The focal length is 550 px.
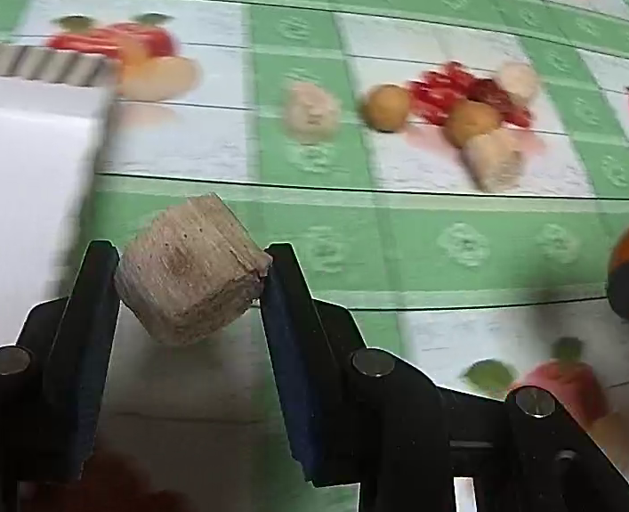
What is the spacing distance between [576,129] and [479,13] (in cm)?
11.6

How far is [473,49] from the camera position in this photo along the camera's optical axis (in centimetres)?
33.4

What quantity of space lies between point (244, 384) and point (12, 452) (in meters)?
0.13

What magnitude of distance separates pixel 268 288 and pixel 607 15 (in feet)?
1.54

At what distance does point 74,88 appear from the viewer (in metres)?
0.21

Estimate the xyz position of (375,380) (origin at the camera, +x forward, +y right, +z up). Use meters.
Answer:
(0.085, 0.010, -0.020)

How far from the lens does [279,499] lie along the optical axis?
0.18 m

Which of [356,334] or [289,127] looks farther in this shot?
[289,127]

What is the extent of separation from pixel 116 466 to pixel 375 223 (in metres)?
0.15

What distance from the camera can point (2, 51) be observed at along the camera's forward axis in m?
0.20

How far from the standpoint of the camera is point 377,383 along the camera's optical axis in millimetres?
84

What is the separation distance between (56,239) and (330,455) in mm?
162

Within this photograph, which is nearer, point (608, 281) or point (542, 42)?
point (608, 281)

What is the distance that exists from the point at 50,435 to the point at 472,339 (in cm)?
18.5

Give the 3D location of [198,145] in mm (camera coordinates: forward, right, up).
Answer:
(246, -53, 51)

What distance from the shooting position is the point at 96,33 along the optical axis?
272 mm

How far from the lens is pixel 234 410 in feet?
0.62

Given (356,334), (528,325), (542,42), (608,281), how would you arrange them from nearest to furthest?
1. (356,334)
2. (608,281)
3. (528,325)
4. (542,42)

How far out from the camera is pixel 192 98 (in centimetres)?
26.1

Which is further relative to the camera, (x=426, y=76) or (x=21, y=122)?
(x=426, y=76)

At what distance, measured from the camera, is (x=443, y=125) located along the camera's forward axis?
0.29 metres

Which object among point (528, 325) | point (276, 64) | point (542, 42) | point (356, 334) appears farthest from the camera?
point (542, 42)

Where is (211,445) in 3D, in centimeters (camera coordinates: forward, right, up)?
(18.0, -3.2, -6.6)
